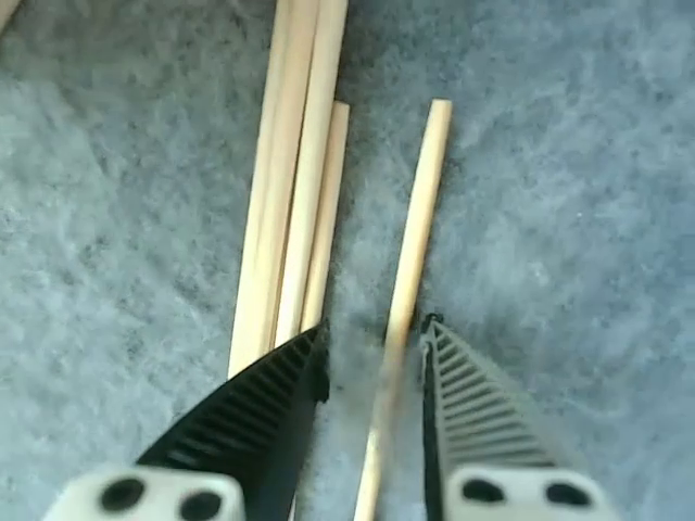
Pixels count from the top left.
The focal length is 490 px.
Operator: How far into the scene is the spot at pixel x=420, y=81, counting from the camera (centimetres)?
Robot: Depth: 10.8 cm.
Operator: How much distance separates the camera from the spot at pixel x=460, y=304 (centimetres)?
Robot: 12.5 cm.
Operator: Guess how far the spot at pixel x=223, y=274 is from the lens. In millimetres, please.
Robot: It's about 129 mm away.
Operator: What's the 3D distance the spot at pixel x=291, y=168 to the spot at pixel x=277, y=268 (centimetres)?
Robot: Around 2.6 cm.
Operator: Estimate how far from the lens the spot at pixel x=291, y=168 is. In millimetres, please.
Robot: Maybe 115 mm.
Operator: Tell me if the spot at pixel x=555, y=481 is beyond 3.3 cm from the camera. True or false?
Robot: true
